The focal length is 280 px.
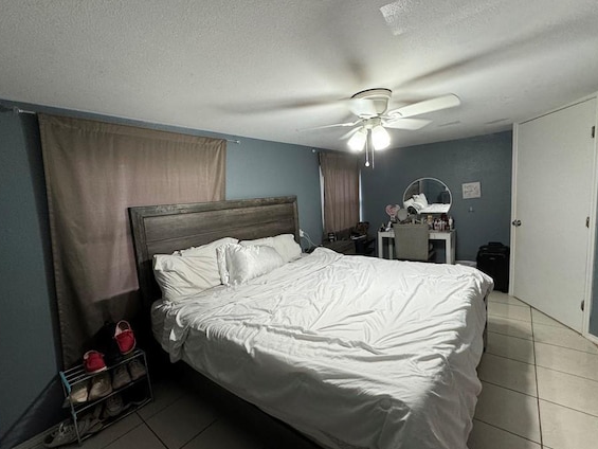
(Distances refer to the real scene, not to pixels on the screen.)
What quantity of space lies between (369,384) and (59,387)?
7.05ft

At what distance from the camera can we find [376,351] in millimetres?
1362

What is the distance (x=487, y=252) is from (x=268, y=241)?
297cm

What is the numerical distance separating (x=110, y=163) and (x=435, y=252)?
459 centimetres

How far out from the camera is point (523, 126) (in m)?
3.24

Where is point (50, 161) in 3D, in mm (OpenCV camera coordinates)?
(-1640, -415, 1873)

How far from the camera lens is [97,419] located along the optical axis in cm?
192

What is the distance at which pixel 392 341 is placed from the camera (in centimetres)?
145

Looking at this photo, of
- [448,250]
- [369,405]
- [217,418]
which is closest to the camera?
[369,405]

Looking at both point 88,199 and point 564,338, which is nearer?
point 88,199

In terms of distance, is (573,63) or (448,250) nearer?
(573,63)

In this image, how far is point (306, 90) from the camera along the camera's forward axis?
1.90 meters

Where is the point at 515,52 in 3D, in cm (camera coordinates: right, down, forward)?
(115, -91, 153)

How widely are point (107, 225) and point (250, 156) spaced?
5.45 ft

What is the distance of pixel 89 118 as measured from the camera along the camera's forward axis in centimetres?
209

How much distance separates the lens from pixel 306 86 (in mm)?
1829

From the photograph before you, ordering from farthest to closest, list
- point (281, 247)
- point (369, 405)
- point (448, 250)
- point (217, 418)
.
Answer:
point (448, 250)
point (281, 247)
point (217, 418)
point (369, 405)

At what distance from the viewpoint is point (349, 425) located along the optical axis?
1.13m

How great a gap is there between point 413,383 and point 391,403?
5.1 inches

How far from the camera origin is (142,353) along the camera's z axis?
208 cm

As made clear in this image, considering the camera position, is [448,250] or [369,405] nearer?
[369,405]

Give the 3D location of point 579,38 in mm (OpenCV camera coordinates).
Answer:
(1388, -919, 1429)

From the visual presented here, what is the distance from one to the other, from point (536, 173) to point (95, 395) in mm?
4439
